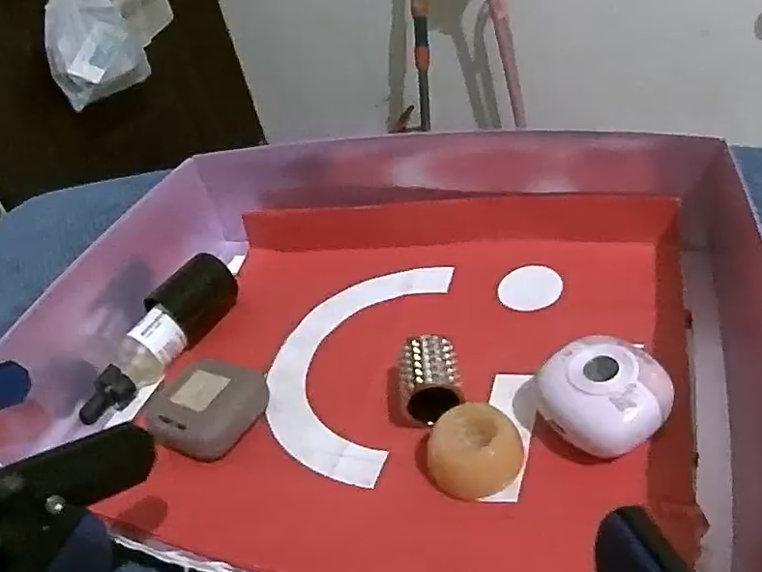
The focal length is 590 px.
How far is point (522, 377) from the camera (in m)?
0.245
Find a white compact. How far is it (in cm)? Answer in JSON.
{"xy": [602, 394], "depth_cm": 19.4}
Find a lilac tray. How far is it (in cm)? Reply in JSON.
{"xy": [747, 415], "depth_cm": 17.0}
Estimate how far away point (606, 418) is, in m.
0.190
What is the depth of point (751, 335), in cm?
17.5
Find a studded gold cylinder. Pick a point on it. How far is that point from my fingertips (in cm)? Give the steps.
Where the fingertips would meet: pixel (354, 506), depth ≈ 12.9 cm
Studded gold cylinder: pixel (425, 367), depth ≈ 23.5 cm
Ahead = object depth − fingertip depth = 23.5 − 12.9 = 10.6 cm
Right of the fingertips ≈ 2.9 cm
Down from the fingertips ≈ -2.7 cm
Straight-line distance = √(ahead² + right² + down²) = √(10.6² + 2.9² + (-2.7)²) = 11.3 cm
